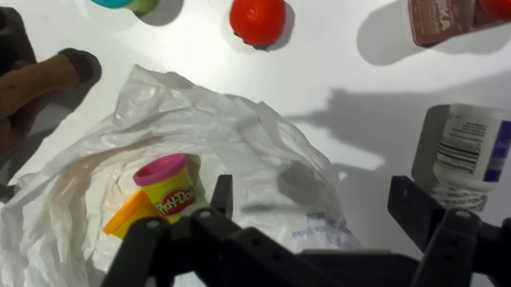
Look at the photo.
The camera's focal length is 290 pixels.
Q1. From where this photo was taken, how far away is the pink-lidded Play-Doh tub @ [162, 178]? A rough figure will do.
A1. 254 millimeters

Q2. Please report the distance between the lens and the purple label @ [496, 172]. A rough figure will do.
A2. 241 millimeters

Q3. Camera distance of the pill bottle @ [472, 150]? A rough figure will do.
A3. 244 millimeters

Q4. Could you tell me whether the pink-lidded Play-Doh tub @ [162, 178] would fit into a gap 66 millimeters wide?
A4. yes

